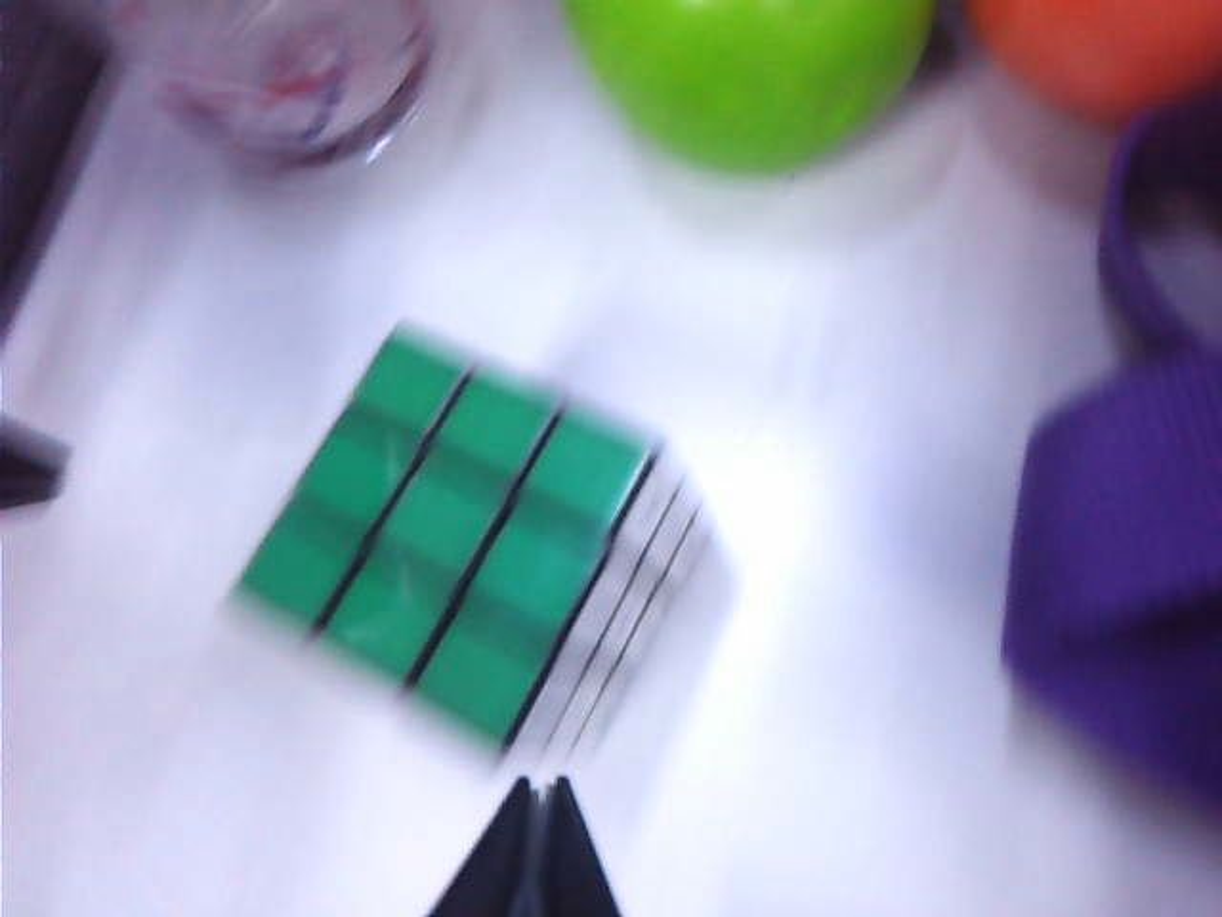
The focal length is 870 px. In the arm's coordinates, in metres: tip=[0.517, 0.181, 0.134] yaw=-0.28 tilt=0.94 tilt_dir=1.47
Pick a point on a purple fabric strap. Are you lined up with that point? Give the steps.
Purple fabric strap: pixel (1114, 602)
Where the gripper would land if it went straight down: (685, 793)
Offset right in the image ≈ 0.070 m
Offset up in the image ≈ 0.027 m
Image right, in the arm's axes = (cos(yaw), sin(yaw)) = (cos(-0.28), sin(-0.28)) = (0.961, -0.276)
Image up, in the arm's axes = (-sin(yaw), cos(yaw)) = (0.276, 0.961)
Move = offset right · image right + offset up · image up = 0.070 · (0.961, -0.276) + 0.027 · (0.276, 0.961) = (0.075, 0.007) m
Goal = tip + move = (0.517, 0.181) + (0.075, 0.007) = (0.592, 0.188) m
Distance to move = √(0.075² + 0.007²) = 0.075 m
Lined up (within 0.02 m)? 0.075 ≥ 0.02, so no
